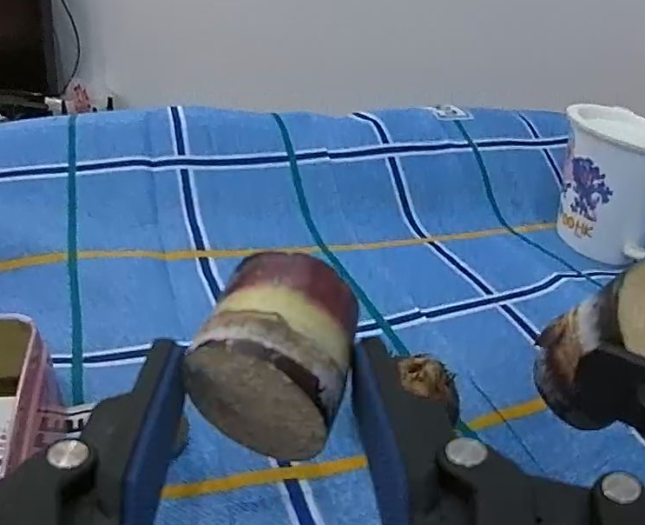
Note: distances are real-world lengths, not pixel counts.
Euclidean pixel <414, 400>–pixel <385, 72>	50.9 inches
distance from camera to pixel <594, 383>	5.2 inches
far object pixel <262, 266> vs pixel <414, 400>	Pixel <262, 266>
